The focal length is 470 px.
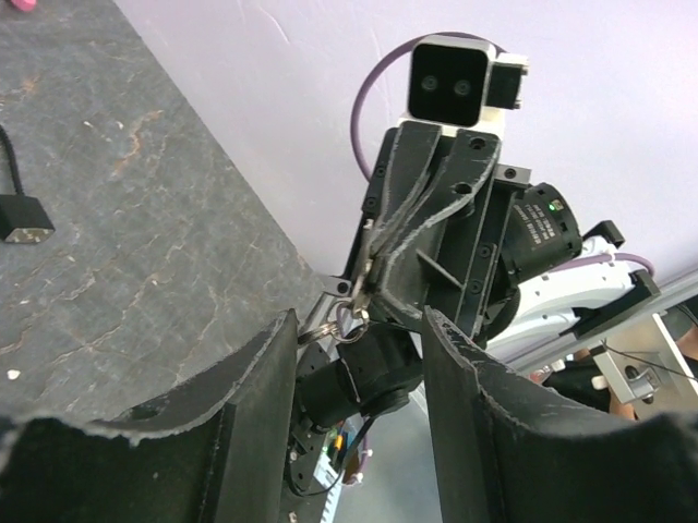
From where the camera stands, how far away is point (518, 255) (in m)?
0.295

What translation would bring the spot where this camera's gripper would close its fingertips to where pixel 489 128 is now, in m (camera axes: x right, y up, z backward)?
(0.073, 0.092, -0.107)

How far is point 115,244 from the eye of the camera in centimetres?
43.4

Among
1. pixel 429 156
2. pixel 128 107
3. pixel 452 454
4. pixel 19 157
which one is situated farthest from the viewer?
pixel 128 107

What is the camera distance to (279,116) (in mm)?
727

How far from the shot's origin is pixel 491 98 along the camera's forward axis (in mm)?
253

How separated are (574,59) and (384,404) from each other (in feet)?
1.740

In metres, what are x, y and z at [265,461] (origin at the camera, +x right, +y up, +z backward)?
(-0.016, -0.039, -0.092)

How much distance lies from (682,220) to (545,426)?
0.784 metres

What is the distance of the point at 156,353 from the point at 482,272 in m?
0.303

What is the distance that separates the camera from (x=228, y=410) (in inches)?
2.96

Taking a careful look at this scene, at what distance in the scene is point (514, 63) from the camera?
0.246 m

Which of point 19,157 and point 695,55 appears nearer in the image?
point 19,157

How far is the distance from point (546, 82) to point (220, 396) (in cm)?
69.8

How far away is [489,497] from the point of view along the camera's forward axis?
6.6cm

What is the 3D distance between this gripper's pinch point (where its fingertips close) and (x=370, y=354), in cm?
32.0

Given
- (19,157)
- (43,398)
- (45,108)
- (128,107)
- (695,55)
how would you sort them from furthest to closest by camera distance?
(695,55), (128,107), (45,108), (19,157), (43,398)

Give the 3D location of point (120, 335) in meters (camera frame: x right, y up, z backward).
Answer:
(-0.184, -0.060, -0.386)

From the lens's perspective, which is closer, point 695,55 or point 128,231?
point 128,231

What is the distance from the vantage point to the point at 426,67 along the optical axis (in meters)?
0.250

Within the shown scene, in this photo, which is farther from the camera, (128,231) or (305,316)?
(305,316)

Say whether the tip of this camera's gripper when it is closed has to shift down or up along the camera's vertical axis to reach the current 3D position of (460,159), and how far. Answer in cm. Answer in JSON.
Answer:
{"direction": "up", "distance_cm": 6.6}

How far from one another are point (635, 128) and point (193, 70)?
653 mm

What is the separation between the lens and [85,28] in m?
0.580

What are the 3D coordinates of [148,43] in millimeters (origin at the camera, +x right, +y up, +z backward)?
(-301, 329, -719)

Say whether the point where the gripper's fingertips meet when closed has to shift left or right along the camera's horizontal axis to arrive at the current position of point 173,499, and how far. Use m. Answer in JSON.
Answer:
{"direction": "left", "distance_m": 0.024}

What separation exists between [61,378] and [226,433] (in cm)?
32.2
